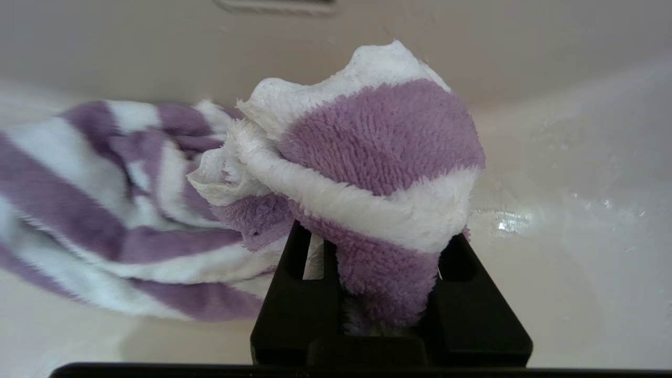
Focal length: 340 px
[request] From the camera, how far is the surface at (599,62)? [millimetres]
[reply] 251 mm
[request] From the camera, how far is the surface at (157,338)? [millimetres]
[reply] 236 mm
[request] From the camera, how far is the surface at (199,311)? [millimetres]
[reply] 236 mm
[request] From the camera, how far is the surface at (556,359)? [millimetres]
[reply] 240 mm
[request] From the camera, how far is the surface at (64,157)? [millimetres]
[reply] 232 mm
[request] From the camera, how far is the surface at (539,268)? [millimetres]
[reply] 258 mm
